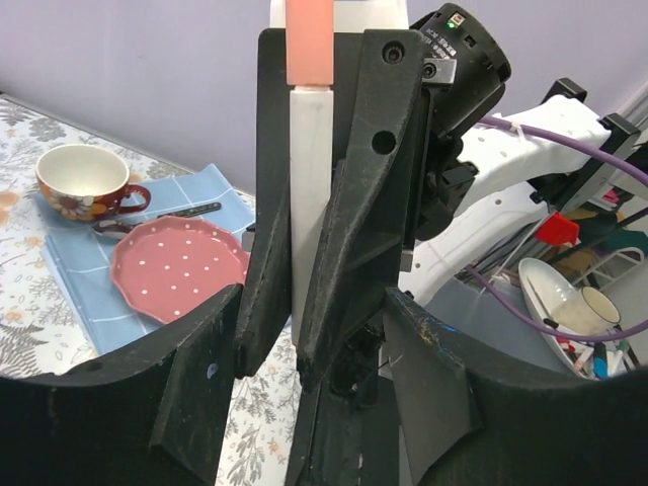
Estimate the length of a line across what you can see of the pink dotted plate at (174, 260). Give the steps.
Real span ≈ 18.3 cm
Edges: (122, 291), (228, 233)
Span in the image = √((228 - 122)² + (291 - 233)²) = 121 px
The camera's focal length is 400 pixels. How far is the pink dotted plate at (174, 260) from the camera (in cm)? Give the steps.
Depth = focal length × real span / span in the image = 400 × 18.3 / 121 = 60.5 cm
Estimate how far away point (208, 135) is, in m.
0.731
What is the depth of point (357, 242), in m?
0.137
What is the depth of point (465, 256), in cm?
47.7
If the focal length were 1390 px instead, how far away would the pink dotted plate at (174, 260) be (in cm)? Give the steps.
Depth = focal length × real span / span in the image = 1390 × 18.3 / 121 = 210.2 cm
